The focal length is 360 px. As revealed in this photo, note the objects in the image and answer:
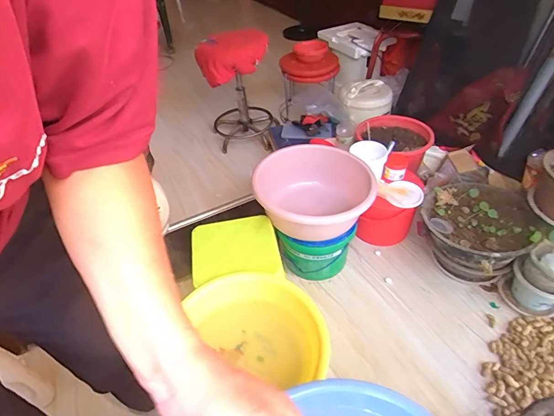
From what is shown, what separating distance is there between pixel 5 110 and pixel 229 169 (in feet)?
5.649

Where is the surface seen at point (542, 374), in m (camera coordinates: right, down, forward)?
(0.709, 0.443, 0.970)

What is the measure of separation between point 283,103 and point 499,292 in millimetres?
1500

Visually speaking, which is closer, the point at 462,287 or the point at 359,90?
the point at 462,287

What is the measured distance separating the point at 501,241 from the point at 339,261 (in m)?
0.490

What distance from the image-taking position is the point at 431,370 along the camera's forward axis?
1.016m

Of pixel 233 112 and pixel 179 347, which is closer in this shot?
pixel 179 347

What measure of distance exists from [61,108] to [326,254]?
1.021 m

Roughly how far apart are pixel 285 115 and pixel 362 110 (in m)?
0.537

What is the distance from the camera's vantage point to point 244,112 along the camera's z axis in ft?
6.619

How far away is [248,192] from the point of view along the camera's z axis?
1.655 m

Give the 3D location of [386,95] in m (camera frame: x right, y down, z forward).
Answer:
(0.530, -0.546, 1.758)

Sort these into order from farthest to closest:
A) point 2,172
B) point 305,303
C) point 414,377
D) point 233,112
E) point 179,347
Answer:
point 233,112 → point 414,377 → point 305,303 → point 179,347 → point 2,172

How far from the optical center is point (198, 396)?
22.7 cm

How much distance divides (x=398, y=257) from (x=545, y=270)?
0.434m

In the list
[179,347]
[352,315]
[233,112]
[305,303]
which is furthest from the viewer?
[233,112]

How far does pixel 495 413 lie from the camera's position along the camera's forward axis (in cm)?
92.0

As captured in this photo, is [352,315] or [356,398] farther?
[352,315]

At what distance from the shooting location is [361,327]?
3.710 feet

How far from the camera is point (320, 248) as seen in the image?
116.7cm

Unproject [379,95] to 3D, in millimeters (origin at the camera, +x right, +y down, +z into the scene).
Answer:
(498, -545, 1761)

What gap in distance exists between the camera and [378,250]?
133.9 centimetres

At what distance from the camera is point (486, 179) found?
138.3 cm
